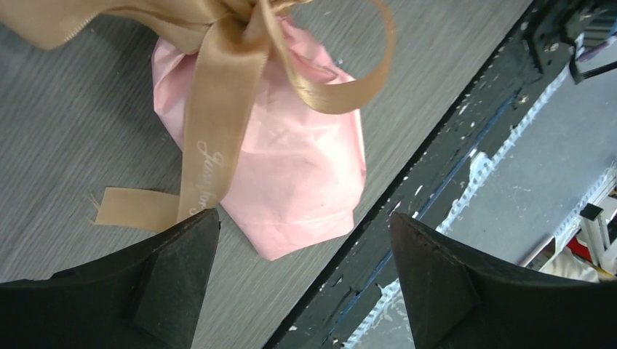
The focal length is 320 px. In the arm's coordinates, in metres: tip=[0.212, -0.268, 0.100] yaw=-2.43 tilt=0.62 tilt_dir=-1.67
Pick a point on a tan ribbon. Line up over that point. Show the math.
Tan ribbon: pixel (228, 29)
Where the gripper would land: (270, 180)
Offset right in the image: about -0.021 m
Offset up in the image: about 0.079 m
Image right, in the arm's axes = (cos(yaw), sin(yaw)) = (cos(-2.43), sin(-2.43)) = (-0.757, -0.653)
Image up, in the arm's axes = (-sin(yaw), cos(yaw)) = (0.653, -0.757)
Move = offset right * image right + offset up * image up = -0.021 * (-0.757, -0.653) + 0.079 * (0.653, -0.757) = (0.067, -0.046) m
Goal = tip + move = (0.212, -0.268) + (0.067, -0.046) = (0.279, -0.314) m
Length of the move = sqrt(0.067^2 + (-0.046)^2) = 0.081 m
Lined up before moving (within 0.02 m)? 0.081 >= 0.02, so no
